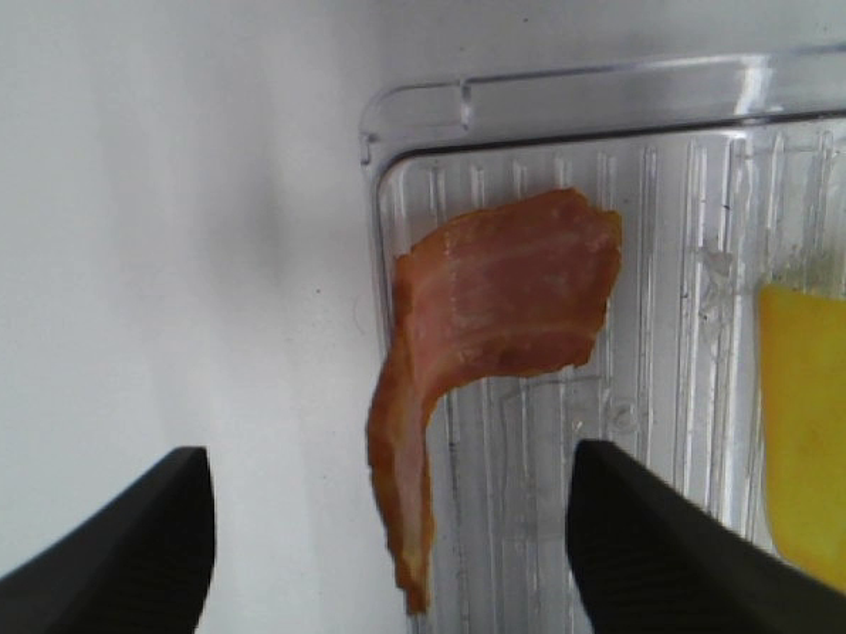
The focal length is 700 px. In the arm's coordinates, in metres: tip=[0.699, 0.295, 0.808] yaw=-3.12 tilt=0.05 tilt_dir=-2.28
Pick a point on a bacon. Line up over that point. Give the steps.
Bacon: at (500, 294)
Where the gripper would land: (388, 493)
Gap right in the image ≈ 0.032 m
Gap up in the image ≈ 0.013 m
Image right, in the arm's axes = (cos(yaw), sin(yaw)) = (cos(-3.12), sin(-3.12)) = (-1.000, -0.022)
Image up, in the arm's axes = (-sin(yaw), cos(yaw)) = (0.022, -1.000)
Move = gap right * image right + gap up * image up = 0.032 * (-1.000, -0.022) + 0.013 * (0.022, -1.000) = (-0.032, -0.014) m
New position = tip + move = (0.699, 0.295) + (-0.032, -0.014) = (0.667, 0.281) m
Length of the move = sqrt((-0.032)^2 + (-0.014)^2) = 0.035 m
Lined up already (within 0.02 m)? 0.035 >= 0.02, so no
